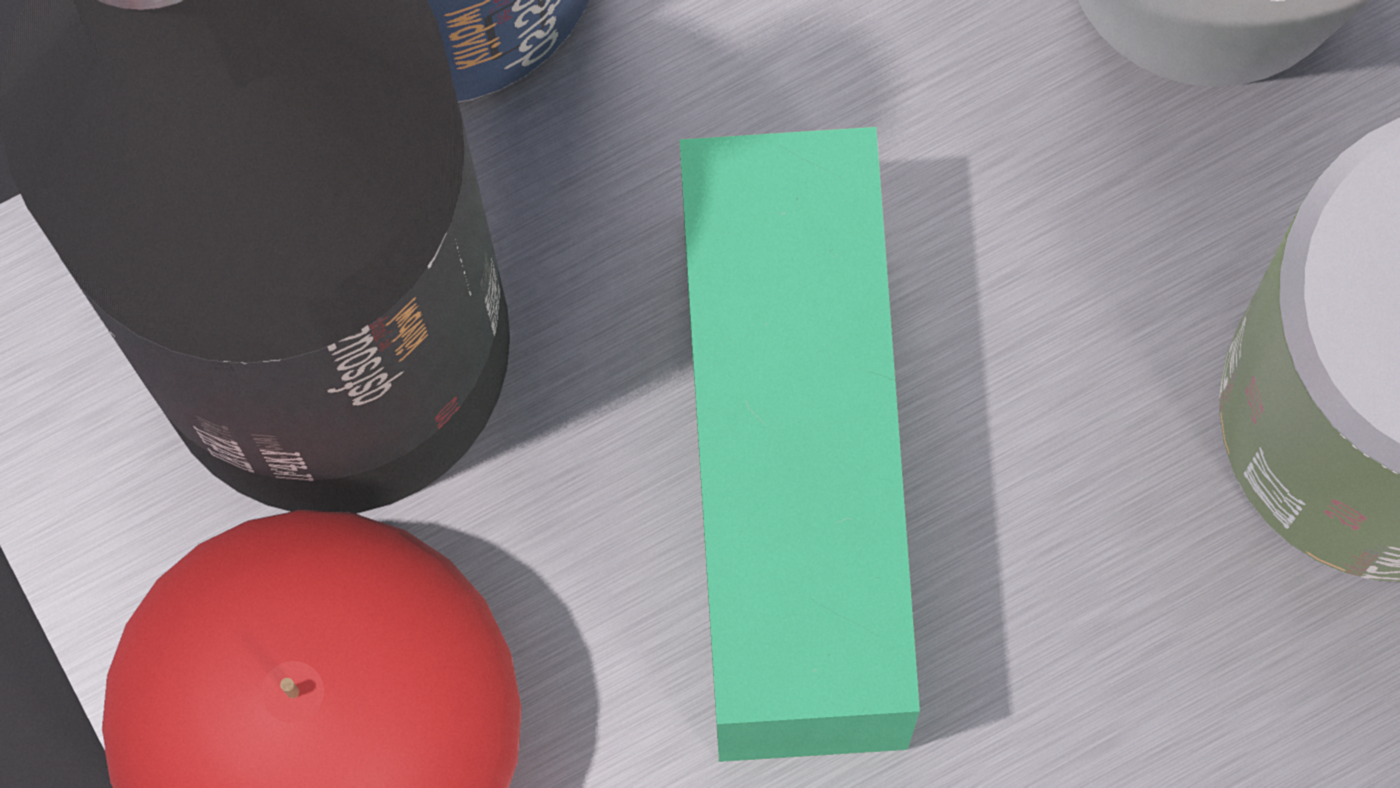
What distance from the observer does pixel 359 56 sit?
678mm

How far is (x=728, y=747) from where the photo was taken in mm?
847

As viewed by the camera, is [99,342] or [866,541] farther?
[99,342]

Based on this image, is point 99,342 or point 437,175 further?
point 99,342

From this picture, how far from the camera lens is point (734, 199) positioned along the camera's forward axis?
0.83 m

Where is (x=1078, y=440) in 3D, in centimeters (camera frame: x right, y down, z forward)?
(8.0, 1.0, 88.3)

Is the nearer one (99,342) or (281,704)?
(281,704)

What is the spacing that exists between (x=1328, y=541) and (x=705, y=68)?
0.553 feet

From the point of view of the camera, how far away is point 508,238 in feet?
2.93

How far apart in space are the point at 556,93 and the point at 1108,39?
11.9 cm

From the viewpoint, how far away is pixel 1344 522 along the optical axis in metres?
0.83

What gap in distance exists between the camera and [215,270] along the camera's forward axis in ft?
2.26

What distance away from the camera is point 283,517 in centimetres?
82.6

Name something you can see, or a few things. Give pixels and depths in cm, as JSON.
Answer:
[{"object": "block", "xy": [798, 445], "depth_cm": 82.2}]

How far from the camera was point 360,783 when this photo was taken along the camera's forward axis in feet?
2.62

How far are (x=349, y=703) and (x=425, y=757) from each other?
1.8cm

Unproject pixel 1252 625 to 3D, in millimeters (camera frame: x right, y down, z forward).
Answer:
(115, 48, 874)
